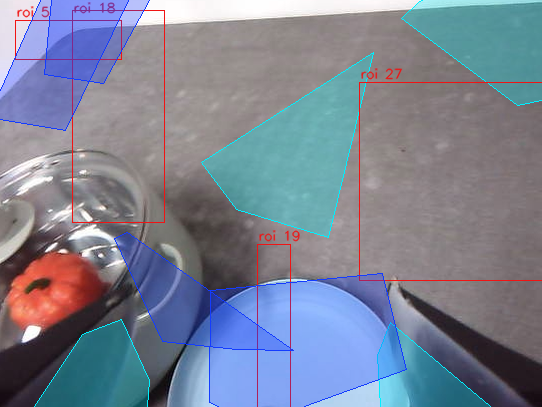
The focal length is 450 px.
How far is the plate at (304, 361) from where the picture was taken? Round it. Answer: 16 inches.
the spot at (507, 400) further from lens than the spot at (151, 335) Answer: No.
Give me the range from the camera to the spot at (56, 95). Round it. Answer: 33 inches.
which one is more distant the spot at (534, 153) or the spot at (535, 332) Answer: The spot at (534, 153).
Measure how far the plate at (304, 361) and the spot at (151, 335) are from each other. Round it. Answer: 5 inches.
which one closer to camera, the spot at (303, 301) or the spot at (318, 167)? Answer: The spot at (303, 301).
